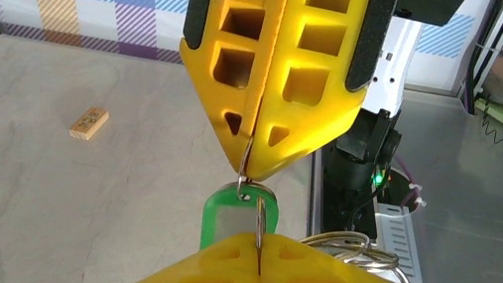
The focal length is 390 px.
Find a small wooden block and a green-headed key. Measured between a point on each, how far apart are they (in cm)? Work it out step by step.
Small wooden block: at (88, 122), depth ≈ 59.3 cm
Green-headed key: at (234, 212), depth ≈ 10.3 cm
Offset across the image ≈ 25.0 cm
Depth offset = 59.3 − 10.3 = 49.0 cm
Straight-line distance = √(offset across the image² + depth offset²) = √(25.0² + 49.0²) = 55.0 cm
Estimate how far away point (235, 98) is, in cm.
10.1
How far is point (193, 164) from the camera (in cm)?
56.6
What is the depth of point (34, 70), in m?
0.711
